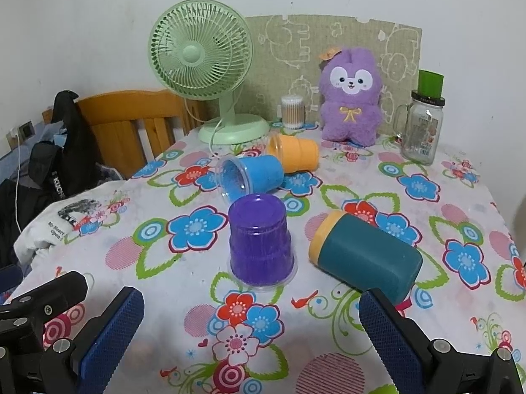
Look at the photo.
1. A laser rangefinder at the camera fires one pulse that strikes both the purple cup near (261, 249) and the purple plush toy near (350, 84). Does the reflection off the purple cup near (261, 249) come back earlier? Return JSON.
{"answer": "yes"}
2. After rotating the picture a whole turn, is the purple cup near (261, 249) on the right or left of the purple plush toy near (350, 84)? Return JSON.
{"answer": "left"}
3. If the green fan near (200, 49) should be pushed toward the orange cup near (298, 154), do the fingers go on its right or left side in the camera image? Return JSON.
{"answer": "left"}
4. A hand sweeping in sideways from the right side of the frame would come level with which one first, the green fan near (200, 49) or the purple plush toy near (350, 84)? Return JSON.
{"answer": "the purple plush toy"}
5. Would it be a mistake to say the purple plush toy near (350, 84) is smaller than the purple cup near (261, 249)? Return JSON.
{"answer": "yes"}
